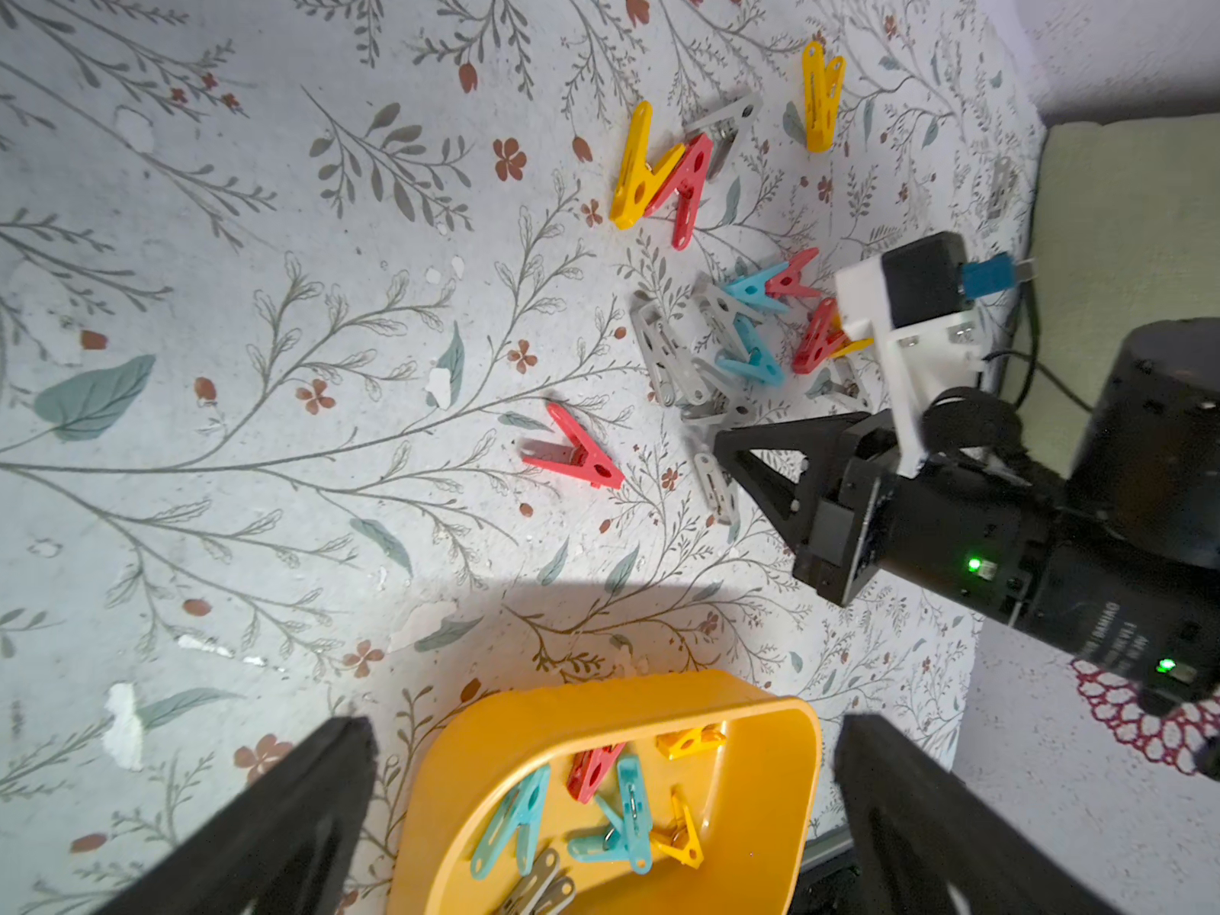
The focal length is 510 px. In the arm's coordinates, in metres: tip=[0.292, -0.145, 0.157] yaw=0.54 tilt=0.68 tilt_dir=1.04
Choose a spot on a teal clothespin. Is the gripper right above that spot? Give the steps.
Teal clothespin: pixel (748, 290)
Spot straight below the gripper: (411, 531)
Offset right in the image ≈ 0.199 m
Offset up in the image ≈ 0.107 m
Image right, in the arm's axes = (cos(yaw), sin(yaw)) = (cos(0.54), sin(0.54)) = (0.858, 0.514)
Image up, in the arm's axes = (-sin(yaw), cos(yaw)) = (-0.514, 0.858)
Move = offset right × image right + offset up × image up = 0.199 × (0.858, 0.514) + 0.107 × (-0.514, 0.858) = (0.116, 0.194) m
Goal = tip + move = (0.292, -0.145) + (0.116, 0.194) = (0.408, 0.049) m
Distance to move = √(0.116² + 0.194²) = 0.226 m
Lined up (within 0.02 m)? 0.226 ≥ 0.02, so no
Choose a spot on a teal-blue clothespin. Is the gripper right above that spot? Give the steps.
Teal-blue clothespin: pixel (519, 814)
Spot straight below the gripper: (411, 531)
Offset right in the image ≈ 0.036 m
Offset up in the image ≈ -0.135 m
Image right, in the arm's axes = (cos(yaw), sin(yaw)) = (cos(0.54), sin(0.54)) = (0.858, 0.514)
Image up, in the arm's axes = (-sin(yaw), cos(yaw)) = (-0.514, 0.858)
Move = offset right × image right + offset up × image up = 0.036 × (0.858, 0.514) + (-0.135) × (-0.514, 0.858) = (0.100, -0.097) m
Goal = tip + move = (0.292, -0.145) + (0.100, -0.097) = (0.392, -0.242) m
Distance to move = √(0.100² + (-0.097)²) = 0.139 m
Lined up (within 0.02 m)? 0.139 ≥ 0.02, so no
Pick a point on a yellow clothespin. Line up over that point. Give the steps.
Yellow clothespin: pixel (819, 74)
Spot straight below the gripper: (411, 531)
Offset right in the image ≈ 0.255 m
Offset up in the image ≈ 0.232 m
Image right, in the arm's axes = (cos(yaw), sin(yaw)) = (cos(0.54), sin(0.54)) = (0.858, 0.514)
Image up, in the arm's axes = (-sin(yaw), cos(yaw)) = (-0.514, 0.858)
Move = offset right × image right + offset up × image up = 0.255 × (0.858, 0.514) + 0.232 × (-0.514, 0.858) = (0.100, 0.330) m
Goal = tip + move = (0.292, -0.145) + (0.100, 0.330) = (0.392, 0.185) m
Distance to move = √(0.100² + 0.330²) = 0.345 m
Lined up to begin with (within 0.02 m)? 0.345 ≥ 0.02, so no
